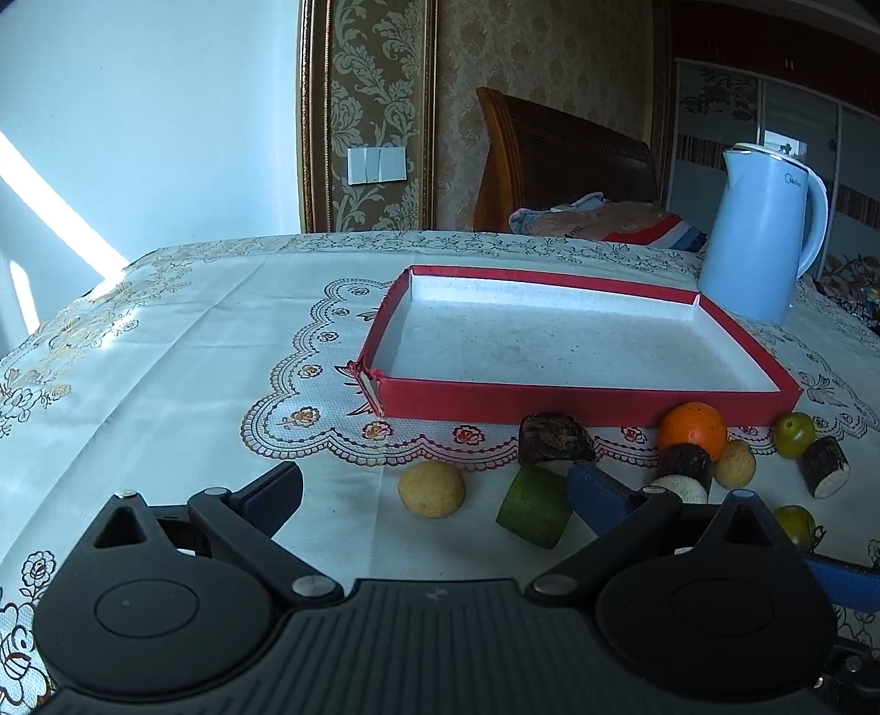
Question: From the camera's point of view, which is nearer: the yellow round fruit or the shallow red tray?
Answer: the yellow round fruit

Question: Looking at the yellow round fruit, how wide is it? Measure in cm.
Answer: 3.1 centimeters

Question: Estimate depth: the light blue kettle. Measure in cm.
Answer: 38.3 centimeters

